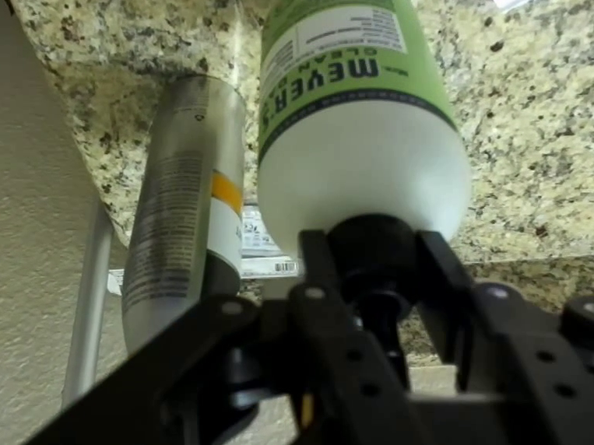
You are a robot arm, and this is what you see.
Give me the range from the camera to the tall silver can at <178, 209>.
1. 14.1 cm
2. 25.9 cm
Answer: 2.
Give me the range from the camera to pixel <463, 249>.
1. 20.1 cm
2. 93.6 cm
3. 43.4 cm
Answer: 3.
Give me the range from the camera to the green bottle at <360, 138>.
1. 4.1 cm
2. 16.2 cm
3. 32.3 cm
4. 8.1 cm
Answer: 2.
Give me the range from the camera to pixel <210, 203>.
1. 26.4 cm
2. 42.0 cm
Answer: 1.
Give me the range from the camera to pixel <142, 369>.
1. 1.3 cm
2. 10.0 cm
3. 2.6 cm
4. 5.1 cm
Answer: 2.
